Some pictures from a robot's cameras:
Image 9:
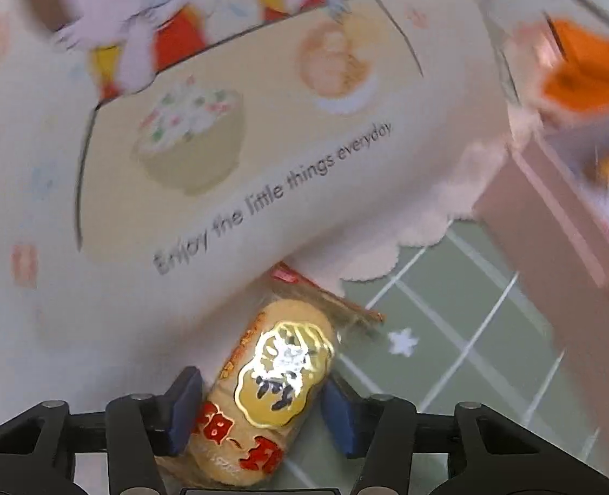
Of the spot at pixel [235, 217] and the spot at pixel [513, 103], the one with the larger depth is the spot at pixel [513, 103].
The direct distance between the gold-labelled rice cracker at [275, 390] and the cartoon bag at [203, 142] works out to 3.2 inches.
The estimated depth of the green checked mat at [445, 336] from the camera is 7.2 inches.
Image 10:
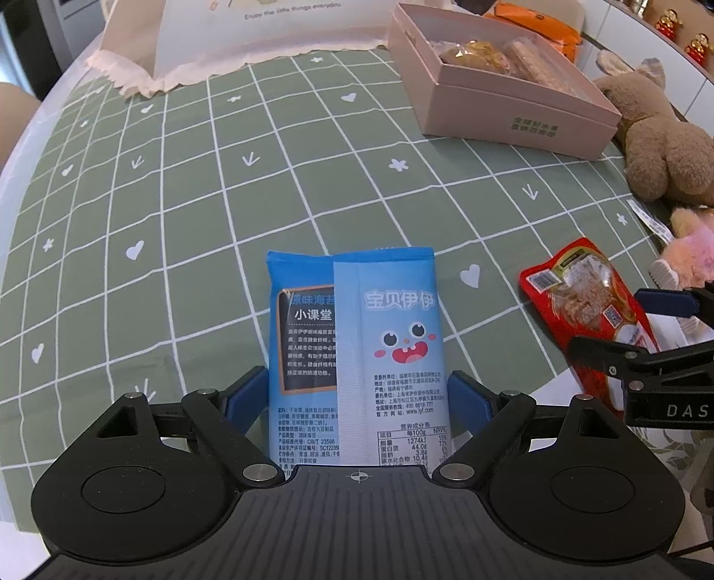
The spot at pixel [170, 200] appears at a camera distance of 8.0 inches.
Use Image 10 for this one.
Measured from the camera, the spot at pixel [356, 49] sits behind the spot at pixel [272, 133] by 3.2 inches.
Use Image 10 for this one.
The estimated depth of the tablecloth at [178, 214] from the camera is 7.8 inches.
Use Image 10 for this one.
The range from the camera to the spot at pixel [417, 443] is 4.9 inches.
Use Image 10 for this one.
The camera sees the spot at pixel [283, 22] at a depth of 11.3 inches.
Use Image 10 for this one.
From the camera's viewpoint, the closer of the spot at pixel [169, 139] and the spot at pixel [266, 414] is the spot at pixel [266, 414].
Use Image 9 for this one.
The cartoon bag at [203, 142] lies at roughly 4.6 inches from the camera.
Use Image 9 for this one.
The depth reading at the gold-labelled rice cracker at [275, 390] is 4.9 inches.
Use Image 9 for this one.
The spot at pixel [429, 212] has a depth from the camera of 7.9 inches.
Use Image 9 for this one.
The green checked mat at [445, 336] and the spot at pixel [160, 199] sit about 5.6 inches from each other.
